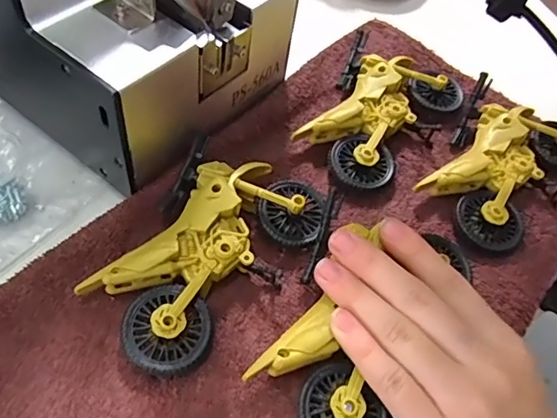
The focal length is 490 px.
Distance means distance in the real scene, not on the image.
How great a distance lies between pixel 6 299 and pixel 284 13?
198mm

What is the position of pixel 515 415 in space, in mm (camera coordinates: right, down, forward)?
(93, 81, 193)

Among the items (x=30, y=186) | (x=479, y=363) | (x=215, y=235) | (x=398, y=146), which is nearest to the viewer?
(x=479, y=363)

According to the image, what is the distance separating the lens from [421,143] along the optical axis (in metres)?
0.306

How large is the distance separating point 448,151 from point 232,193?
148 millimetres

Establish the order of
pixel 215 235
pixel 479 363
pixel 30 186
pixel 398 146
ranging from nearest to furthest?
pixel 479 363, pixel 215 235, pixel 30 186, pixel 398 146

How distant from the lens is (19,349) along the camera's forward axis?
8.02 inches

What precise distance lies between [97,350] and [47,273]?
42mm

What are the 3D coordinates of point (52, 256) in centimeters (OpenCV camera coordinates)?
(-10.3, 2.2, 22.5)

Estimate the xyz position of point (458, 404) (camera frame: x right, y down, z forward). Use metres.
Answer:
(0.069, 0.075, 0.189)

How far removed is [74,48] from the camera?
0.207 m

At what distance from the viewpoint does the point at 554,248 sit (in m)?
0.270

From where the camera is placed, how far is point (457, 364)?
0.648 feet

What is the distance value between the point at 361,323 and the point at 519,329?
0.090 metres

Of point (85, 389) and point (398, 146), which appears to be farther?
point (398, 146)

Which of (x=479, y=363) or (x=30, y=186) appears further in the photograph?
(x=30, y=186)

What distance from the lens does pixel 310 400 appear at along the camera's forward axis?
0.203 metres

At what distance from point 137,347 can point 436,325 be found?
0.408 feet

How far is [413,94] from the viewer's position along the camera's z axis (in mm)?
315

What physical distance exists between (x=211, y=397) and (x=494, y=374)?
11.5 cm

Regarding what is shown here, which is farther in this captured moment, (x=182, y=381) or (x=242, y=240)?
(x=242, y=240)

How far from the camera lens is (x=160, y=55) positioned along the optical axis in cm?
20.9

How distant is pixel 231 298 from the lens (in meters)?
0.232
